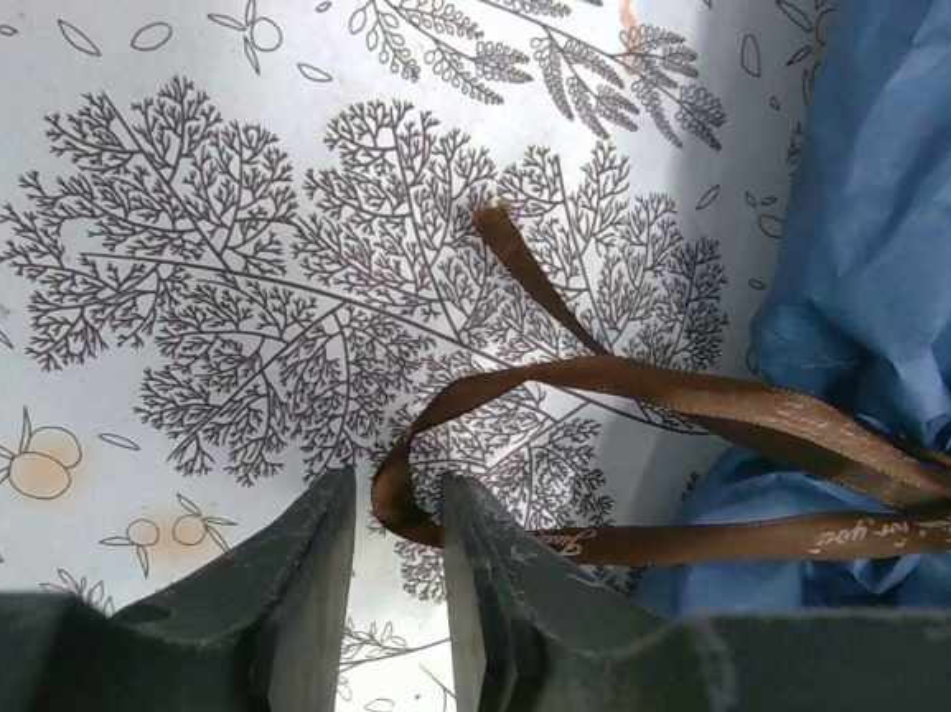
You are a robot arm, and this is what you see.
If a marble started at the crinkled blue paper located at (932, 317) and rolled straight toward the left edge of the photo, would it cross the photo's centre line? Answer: Yes.
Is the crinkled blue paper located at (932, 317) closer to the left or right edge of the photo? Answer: Right.
